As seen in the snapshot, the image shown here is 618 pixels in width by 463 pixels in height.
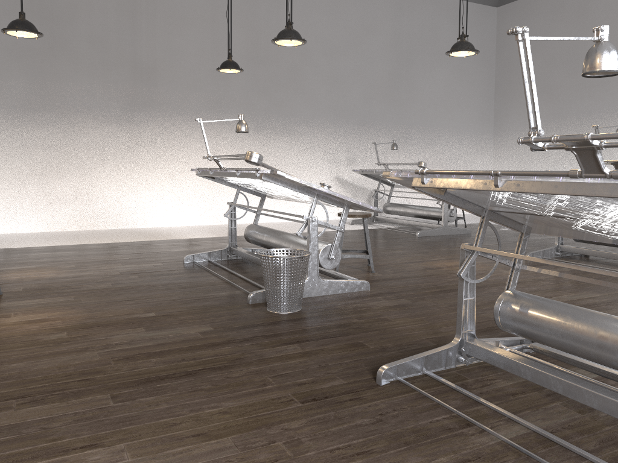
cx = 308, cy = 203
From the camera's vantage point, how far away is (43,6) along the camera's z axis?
7384 mm

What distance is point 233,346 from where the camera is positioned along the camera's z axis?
276 centimetres

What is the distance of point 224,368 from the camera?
2.46 metres

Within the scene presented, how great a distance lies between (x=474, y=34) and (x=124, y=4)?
6.93 meters

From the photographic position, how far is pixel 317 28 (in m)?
9.36

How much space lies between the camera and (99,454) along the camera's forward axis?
5.61 ft

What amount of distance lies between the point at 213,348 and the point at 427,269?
2714 mm

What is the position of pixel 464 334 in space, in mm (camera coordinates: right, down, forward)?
(727, 612, 2501)

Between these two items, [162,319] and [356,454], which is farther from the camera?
[162,319]

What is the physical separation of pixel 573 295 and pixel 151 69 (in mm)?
6591

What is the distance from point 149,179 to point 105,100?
4.32 feet

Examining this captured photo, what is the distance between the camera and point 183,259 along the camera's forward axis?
16.9 ft

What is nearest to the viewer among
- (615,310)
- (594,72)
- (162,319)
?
(594,72)

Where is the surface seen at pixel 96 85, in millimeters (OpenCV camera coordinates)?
(-3087, -1719, 7756)

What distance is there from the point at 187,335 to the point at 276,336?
0.49m

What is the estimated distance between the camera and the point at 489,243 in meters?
6.70

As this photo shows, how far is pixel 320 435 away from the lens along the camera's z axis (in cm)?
185

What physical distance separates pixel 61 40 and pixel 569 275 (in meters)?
7.42

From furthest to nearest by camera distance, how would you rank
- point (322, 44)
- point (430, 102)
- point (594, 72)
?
point (430, 102) → point (322, 44) → point (594, 72)

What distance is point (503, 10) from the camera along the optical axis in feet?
36.5

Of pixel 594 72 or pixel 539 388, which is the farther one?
pixel 539 388

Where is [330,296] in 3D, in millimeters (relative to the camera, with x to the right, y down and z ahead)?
(155, 671, 3867)
